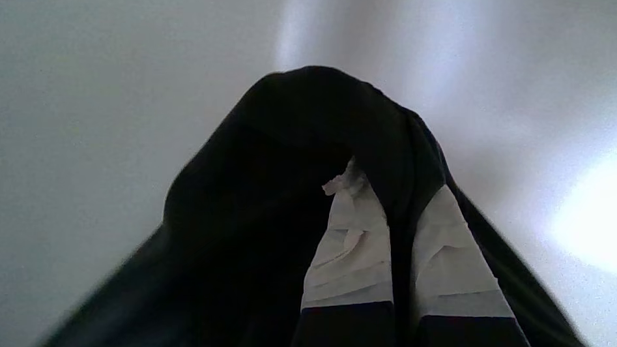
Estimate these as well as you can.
Checking: how far is the surface at column 418, row 168 from my camera right now?
(A) 5.7 cm (B) 10.9 cm (C) 2.9 cm (D) 20.9 cm
B
Roughly how far is the surface at column 396, row 150 from the surface at column 384, row 169 in the actual scene?
0.6 cm
From the camera, how far is the surface at column 396, row 150?
(A) 10.8 cm (B) 2.6 cm (C) 4.2 cm (D) 6.8 cm
A
Compute the depth of the surface at column 304, row 146 in camera coordinates.
(A) 12.1 cm (B) 5.8 cm
A
i need the depth for the surface at column 384, row 169
(A) 10.7 cm (B) 6.6 cm (C) 17.5 cm (D) 28.5 cm
A
